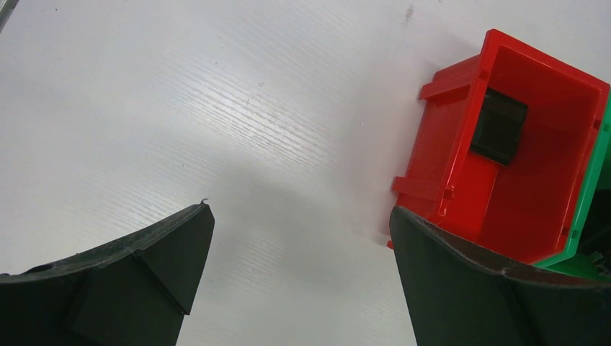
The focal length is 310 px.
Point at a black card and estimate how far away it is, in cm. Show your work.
Pixel: (498, 126)
Opposite edges: (490, 159), (508, 97)
Size in pixels = √((508 − 490)² + (159 − 97)²) = 65 px
Real size ≈ 5.7 cm
Distance from the camera = focal length × real size / size in pixels = 310 × 5.7 / 65 = 27.2 cm
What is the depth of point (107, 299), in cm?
7.5
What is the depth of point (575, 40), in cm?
32.2
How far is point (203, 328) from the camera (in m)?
0.264
